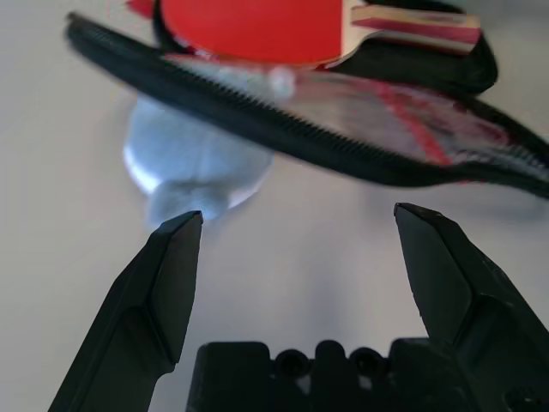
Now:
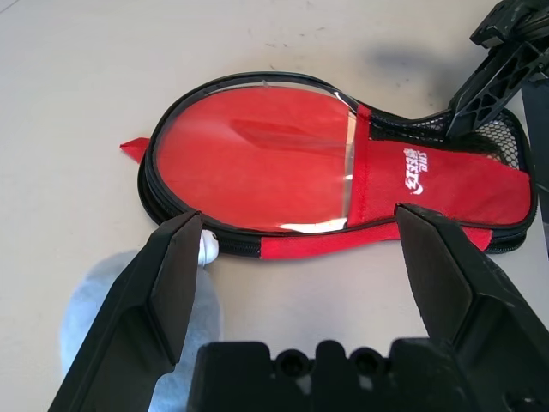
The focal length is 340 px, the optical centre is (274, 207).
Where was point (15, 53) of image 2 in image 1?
out of view
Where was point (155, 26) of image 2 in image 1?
out of view
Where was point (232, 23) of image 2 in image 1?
out of view
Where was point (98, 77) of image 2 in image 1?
out of view
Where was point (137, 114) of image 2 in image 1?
out of view
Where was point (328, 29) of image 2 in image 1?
out of view
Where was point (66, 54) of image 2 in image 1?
out of view
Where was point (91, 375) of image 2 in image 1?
on the gripper
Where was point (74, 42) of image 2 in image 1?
out of view
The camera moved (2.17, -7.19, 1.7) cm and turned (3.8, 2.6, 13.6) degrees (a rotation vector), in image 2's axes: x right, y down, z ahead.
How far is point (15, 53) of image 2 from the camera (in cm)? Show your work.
Match in image 1: out of view, so can't triangulate
Estimated depth: about 33.7 cm
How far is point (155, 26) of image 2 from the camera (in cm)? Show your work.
Match in image 1: out of view, so can't triangulate
Estimated depth: about 37.1 cm
